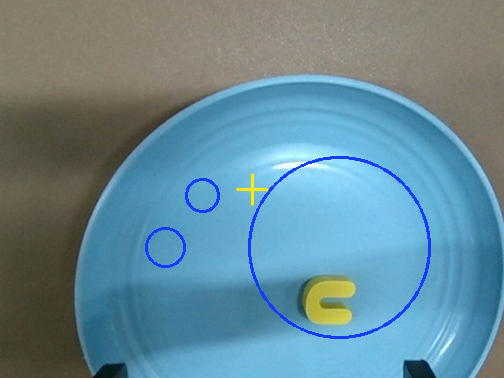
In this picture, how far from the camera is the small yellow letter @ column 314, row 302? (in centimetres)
22.3 cm
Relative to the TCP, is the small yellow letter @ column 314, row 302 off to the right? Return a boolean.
true
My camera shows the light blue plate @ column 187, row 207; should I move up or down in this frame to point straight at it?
up
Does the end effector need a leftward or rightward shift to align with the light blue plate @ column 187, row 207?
left
